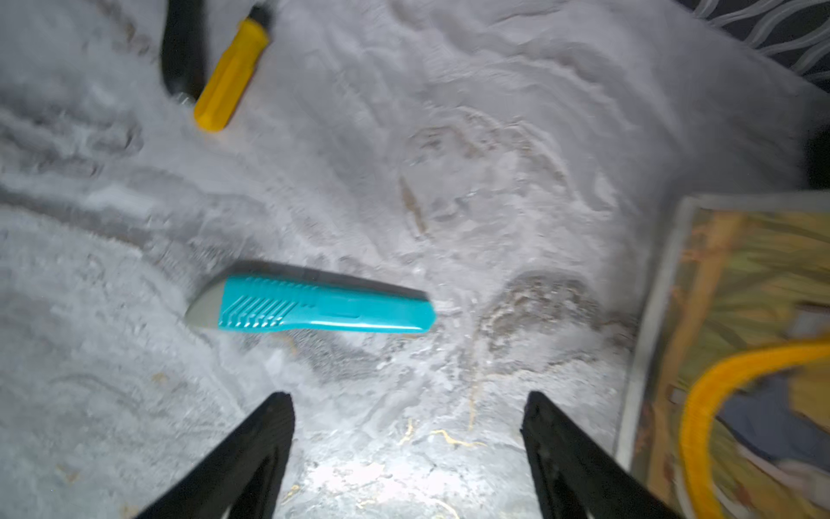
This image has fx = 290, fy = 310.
What is the lateral distance, with direction, from the gripper tips to the ribbed teal art knife near (314, 305) in inches?
=> 2.4 left
Forward distance along the tool axis, fingertips to the ribbed teal art knife near (314, 305) in inches? Just the number.
=> 3.6
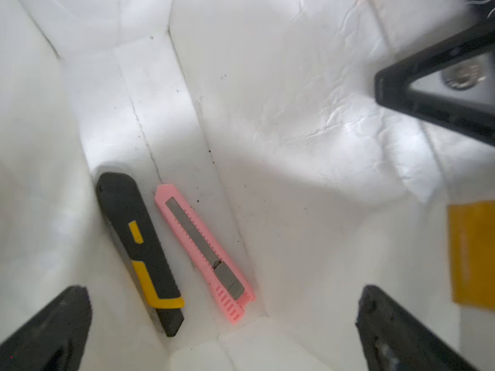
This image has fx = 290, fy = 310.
What is the lateral distance, with direction, from the gripper tips to the white fabric pouch near (264, 32) in inches?
=> 1.0 right
Forward distance along the tool axis, fingertips to the black-and-yellow cutter near (140, 245) in inches? Just the number.
=> 5.2
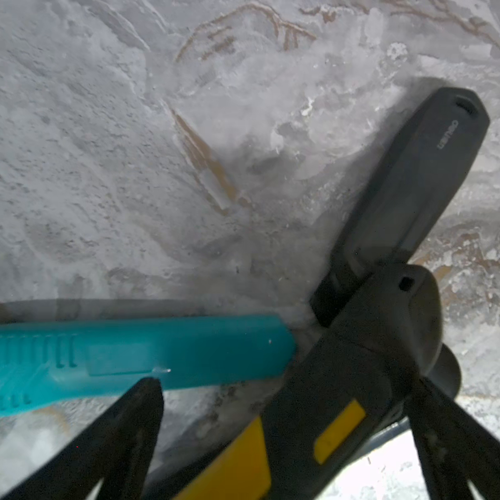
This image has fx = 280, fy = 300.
What is the lateral distance, with direction, from the gripper tips to the slim teal plastic cutter near (109, 359) in inches?
=> 2.8 left
Forward distance along the tool axis, fingertips to the slim teal plastic cutter near (109, 359) in inches? Just the number.
=> 0.6
